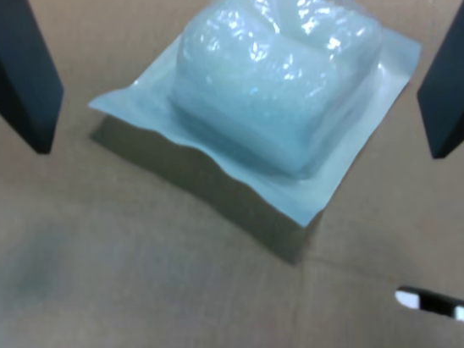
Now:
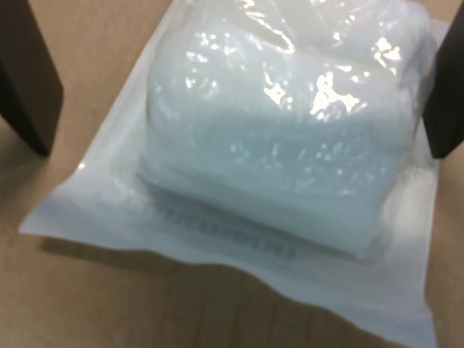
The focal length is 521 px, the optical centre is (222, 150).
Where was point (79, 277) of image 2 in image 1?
[147, 143]
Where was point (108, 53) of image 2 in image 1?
[164, 11]
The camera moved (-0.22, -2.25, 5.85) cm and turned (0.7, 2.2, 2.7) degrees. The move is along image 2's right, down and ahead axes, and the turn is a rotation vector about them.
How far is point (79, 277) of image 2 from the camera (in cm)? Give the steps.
In image 1: (147, 143)
Lens distortion: small
Corrected for the turn = (147, 143) rotated by (-0.7, -2.2, -2.7) degrees = (126, 153)
Parallax in y = 153 - 277 = -124 px
Pixels from centre = 153 - 150 = 3 px
Depth = (focal length · move down - pixels from centre · move ahead) / parallax = (521 · (-2.25) - 3 · 5.85) / (-124) = (-1172.25 - 17.55) / (-124) = -1189.8 / (-124) = 9.6 cm
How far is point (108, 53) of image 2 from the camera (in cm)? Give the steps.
In image 1: (164, 11)
Lens distortion: small
Corrected for the turn = (164, 11) rotated by (-0.7, -2.2, -2.7) degrees = (138, 20)
Parallax in y = 20 - 53 = -33 px
Pixels from centre = 20 - 150 = -130 px
Depth = (focal length · move down - pixels from centre · move ahead) / parallax = (521 · (-2.25) - (-130) · 5.85) / (-33) = (-1172.25 - (-760.5)) / (-33) = -411.75 / (-33) = 12.5 cm
